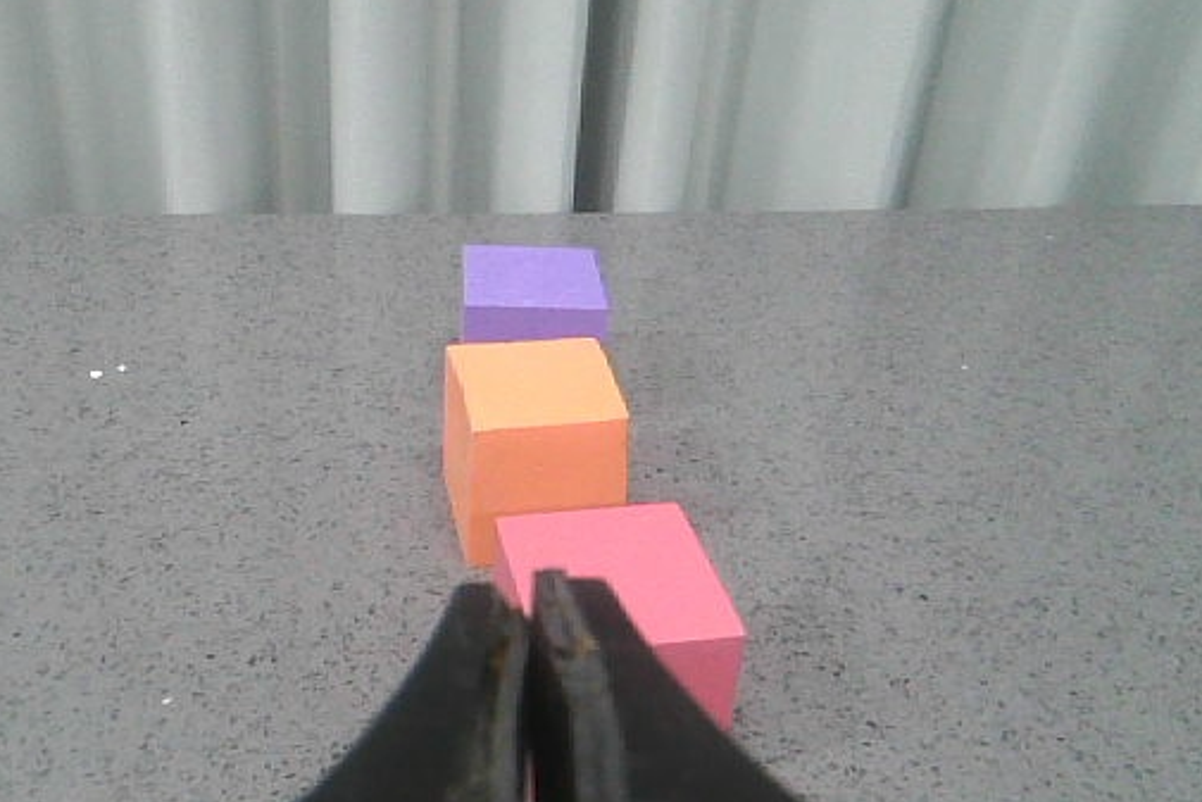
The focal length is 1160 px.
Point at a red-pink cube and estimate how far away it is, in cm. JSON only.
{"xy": [643, 550], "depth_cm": 34.9}
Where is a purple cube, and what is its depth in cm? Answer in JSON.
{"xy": [527, 291], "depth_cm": 49.4}
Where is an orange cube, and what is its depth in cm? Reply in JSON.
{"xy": [536, 415], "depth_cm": 40.8}
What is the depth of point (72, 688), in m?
0.371
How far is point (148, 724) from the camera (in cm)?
36.1
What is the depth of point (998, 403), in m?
0.549
